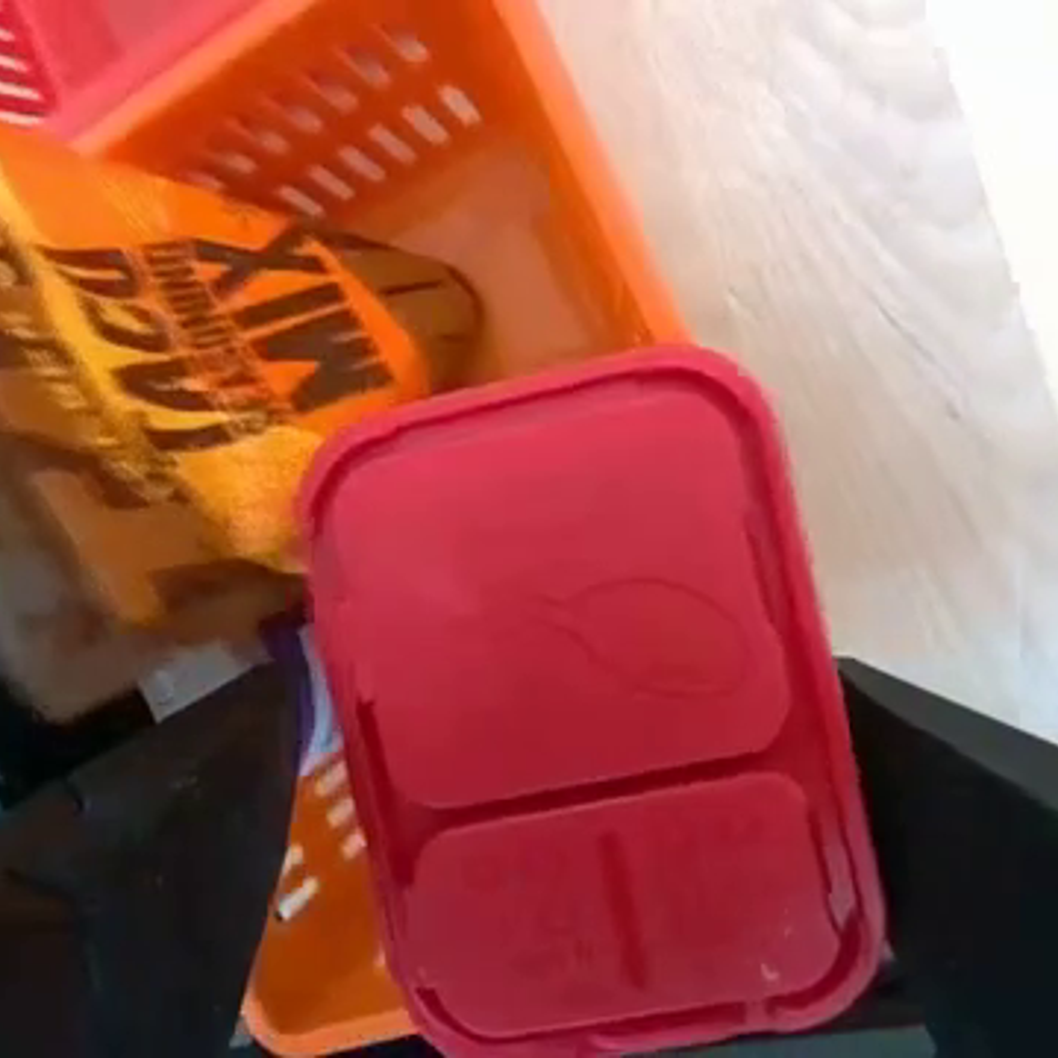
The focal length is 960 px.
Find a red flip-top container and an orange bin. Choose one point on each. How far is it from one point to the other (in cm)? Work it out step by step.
Red flip-top container: pixel (568, 615), depth ≈ 7.8 cm
Orange bin: pixel (380, 116), depth ≈ 16.8 cm
Gap in the image plane ≈ 8.4 cm
Depth gap = 16.8 - 7.8 = 9.0 cm
Total distance = √(gap in the image plane² + depth gap²) = √(8.4² + 9.0²) = 12.3 cm
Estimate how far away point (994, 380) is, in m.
0.166
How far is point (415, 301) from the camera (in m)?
0.160
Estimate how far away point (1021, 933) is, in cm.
7.2
